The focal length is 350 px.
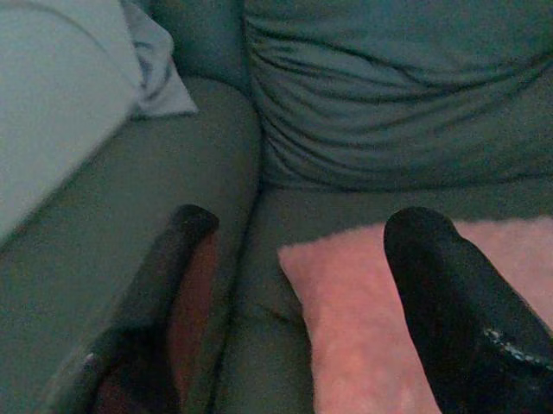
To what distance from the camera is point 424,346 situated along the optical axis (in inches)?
3.11

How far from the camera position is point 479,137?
0.508 m

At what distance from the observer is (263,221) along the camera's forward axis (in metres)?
0.486

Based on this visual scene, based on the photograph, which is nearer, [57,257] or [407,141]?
[57,257]

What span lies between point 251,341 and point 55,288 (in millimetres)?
169

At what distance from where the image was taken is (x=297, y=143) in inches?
20.56

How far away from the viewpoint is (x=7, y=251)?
0.763 ft

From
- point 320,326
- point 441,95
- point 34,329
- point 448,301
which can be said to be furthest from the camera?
point 441,95

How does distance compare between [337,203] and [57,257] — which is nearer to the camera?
[57,257]

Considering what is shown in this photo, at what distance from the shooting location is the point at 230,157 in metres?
0.436

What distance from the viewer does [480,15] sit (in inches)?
17.51

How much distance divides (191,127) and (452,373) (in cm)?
40.3

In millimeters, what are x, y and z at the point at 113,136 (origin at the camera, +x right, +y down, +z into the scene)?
(-176, -77, 365)

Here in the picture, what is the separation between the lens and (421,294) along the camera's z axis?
80 millimetres

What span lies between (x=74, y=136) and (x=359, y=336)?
0.298 m

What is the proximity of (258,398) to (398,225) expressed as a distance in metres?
0.234

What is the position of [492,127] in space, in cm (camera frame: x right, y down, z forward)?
(31.0, -12.1, 50.7)

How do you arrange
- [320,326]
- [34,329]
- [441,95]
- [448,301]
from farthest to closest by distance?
[441,95] → [320,326] → [34,329] → [448,301]

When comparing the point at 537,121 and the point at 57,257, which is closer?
the point at 57,257

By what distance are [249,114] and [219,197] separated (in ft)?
0.648

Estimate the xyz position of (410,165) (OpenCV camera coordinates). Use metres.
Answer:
(0.191, -0.065, 0.512)

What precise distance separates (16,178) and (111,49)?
0.618 ft

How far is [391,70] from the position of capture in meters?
0.470
